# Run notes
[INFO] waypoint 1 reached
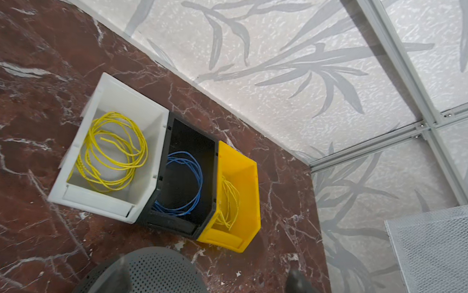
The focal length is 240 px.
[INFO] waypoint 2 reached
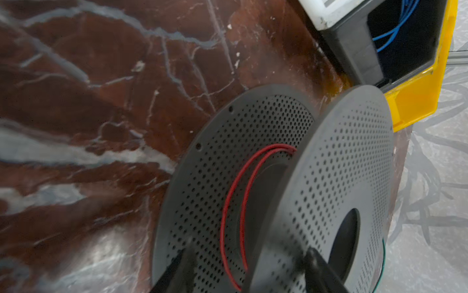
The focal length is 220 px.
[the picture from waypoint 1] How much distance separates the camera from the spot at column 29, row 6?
37.3 cm
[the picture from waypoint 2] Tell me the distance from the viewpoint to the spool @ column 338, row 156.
10.4 cm
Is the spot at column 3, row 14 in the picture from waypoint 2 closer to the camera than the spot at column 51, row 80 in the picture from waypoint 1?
yes
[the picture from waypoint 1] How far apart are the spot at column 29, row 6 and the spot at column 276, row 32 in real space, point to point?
48.5 cm
